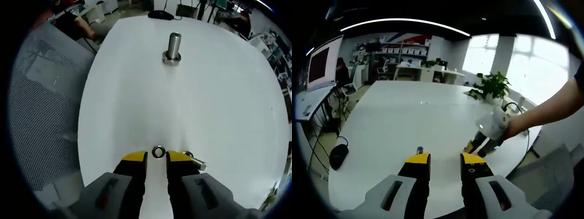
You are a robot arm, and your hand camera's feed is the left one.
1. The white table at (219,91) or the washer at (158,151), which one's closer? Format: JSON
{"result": "washer"}
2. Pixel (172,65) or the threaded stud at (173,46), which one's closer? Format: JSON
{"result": "threaded stud at (173,46)"}
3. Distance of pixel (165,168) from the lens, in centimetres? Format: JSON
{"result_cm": 12.4}
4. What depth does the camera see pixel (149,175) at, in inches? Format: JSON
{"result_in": 4.8}
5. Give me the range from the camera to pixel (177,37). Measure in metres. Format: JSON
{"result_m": 0.117}
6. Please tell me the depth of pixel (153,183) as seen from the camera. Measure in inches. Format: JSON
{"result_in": 4.6}
